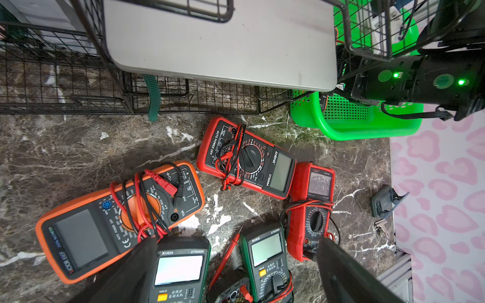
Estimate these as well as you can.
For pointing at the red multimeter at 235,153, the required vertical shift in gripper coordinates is down.
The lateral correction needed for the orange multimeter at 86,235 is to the left.
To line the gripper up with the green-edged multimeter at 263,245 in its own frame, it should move 5 cm to the right and 19 cm down.
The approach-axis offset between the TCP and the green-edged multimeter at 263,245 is 14 cm.
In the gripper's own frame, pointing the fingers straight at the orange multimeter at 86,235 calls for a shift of 17 cm to the left and 8 cm down.
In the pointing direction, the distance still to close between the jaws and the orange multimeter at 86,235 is 7 cm.
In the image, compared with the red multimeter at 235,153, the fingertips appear lower.
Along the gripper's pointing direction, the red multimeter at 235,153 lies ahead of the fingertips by 18 cm.
